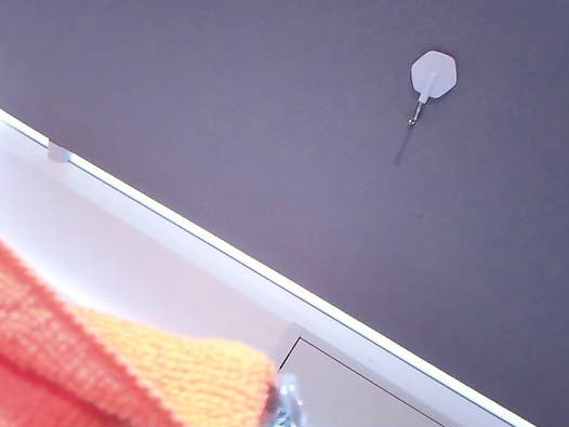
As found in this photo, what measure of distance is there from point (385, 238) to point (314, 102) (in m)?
0.125

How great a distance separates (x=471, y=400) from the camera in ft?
1.455

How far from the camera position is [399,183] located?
0.375 m

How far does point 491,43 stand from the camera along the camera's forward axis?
0.309m

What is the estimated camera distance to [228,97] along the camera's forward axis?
406 mm

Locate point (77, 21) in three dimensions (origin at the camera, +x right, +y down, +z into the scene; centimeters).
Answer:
(-18.0, -16.7, 43.6)

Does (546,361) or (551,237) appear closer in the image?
(551,237)

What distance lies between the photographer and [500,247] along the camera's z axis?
0.363 meters

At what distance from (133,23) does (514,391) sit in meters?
0.446

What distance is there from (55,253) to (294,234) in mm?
204

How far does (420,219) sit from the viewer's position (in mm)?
381

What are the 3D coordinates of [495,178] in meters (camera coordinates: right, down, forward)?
(0.150, -0.025, 0.343)

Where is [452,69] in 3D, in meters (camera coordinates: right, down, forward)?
(0.113, -0.097, 0.324)

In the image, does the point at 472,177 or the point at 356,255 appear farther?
the point at 356,255

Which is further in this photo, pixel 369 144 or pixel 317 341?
pixel 317 341

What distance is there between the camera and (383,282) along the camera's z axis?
16.57 inches

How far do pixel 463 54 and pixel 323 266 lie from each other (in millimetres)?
212

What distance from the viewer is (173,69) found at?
41.6cm

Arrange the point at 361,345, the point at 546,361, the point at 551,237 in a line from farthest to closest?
the point at 361,345, the point at 546,361, the point at 551,237

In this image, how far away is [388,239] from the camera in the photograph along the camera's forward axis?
0.400m

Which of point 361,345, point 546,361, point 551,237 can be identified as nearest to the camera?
point 551,237

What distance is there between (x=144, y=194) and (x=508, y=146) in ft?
1.103

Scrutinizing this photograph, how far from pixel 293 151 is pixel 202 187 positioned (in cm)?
10.4
